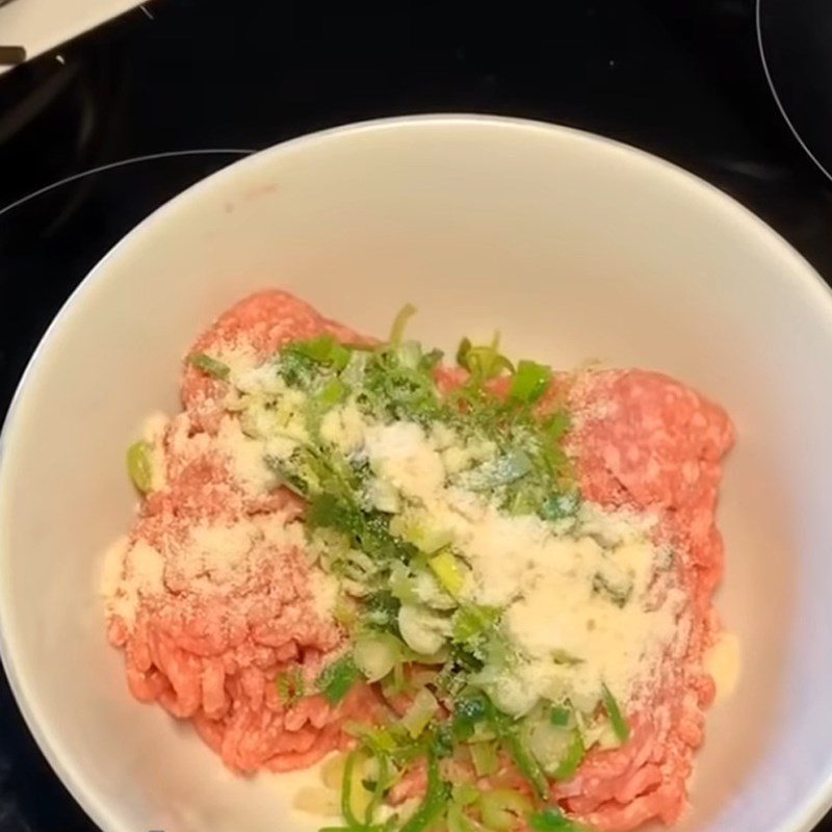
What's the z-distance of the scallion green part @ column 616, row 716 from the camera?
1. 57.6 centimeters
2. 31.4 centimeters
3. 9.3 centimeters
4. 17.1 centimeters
1
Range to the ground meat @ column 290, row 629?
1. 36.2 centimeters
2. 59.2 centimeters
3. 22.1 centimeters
2
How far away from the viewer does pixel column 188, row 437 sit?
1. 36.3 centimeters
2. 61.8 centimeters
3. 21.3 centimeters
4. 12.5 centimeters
2
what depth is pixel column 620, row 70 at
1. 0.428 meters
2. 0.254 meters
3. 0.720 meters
3
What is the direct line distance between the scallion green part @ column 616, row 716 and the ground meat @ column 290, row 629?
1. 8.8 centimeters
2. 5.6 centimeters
1
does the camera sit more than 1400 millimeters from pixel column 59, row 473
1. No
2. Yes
1
